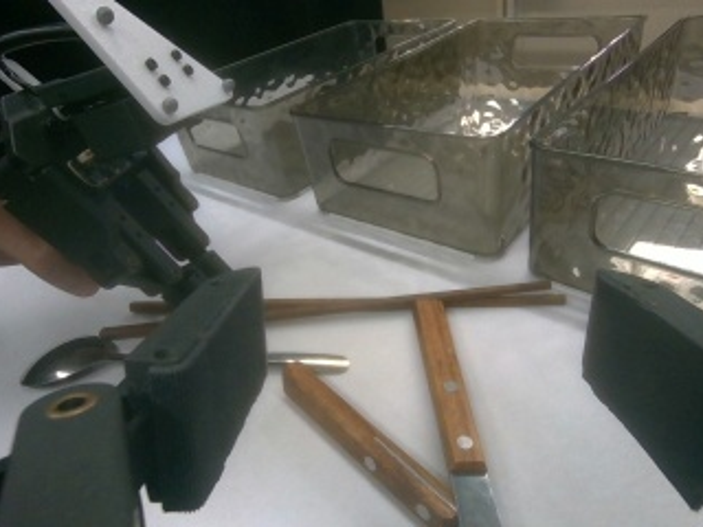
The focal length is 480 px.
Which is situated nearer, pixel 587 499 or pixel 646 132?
pixel 587 499

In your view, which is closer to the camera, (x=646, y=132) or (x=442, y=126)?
(x=646, y=132)

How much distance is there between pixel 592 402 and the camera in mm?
189

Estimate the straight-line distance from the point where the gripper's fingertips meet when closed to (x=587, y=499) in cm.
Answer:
11.1

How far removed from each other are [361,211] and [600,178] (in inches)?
6.48

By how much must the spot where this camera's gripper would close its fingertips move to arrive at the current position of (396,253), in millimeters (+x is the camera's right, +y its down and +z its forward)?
(13, -13, 189)

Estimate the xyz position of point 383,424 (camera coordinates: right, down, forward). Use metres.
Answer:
(0.014, 0.068, 0.202)

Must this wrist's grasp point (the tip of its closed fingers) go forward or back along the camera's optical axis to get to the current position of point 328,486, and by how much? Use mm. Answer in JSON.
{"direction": "forward", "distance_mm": 73}

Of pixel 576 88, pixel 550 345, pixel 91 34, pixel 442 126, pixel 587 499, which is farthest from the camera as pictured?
pixel 442 126

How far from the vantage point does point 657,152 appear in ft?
1.113

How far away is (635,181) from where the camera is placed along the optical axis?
18.8 cm

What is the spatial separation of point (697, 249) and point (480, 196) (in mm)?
120

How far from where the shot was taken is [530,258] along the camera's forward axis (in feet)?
0.824

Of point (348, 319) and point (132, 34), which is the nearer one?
point (132, 34)

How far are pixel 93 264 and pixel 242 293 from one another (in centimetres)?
15.2

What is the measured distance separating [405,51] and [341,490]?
38.8cm

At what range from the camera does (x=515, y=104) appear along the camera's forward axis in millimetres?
467

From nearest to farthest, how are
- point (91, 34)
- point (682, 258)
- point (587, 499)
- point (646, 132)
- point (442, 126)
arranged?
point (587, 499)
point (91, 34)
point (682, 258)
point (646, 132)
point (442, 126)

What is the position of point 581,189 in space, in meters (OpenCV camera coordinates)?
(0.103, -0.033, 0.208)

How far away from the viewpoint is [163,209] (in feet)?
0.843

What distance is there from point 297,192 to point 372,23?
29.0cm

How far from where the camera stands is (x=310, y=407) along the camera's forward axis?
204 millimetres

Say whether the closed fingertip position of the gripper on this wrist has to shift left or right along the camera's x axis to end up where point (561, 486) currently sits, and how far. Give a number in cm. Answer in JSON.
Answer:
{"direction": "right", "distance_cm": 5.9}

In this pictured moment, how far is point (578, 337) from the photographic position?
0.715ft

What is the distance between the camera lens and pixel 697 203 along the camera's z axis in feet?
0.575

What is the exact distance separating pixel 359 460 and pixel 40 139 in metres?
0.179

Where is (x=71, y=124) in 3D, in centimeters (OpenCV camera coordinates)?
(-11.3, -5.6, 19.9)
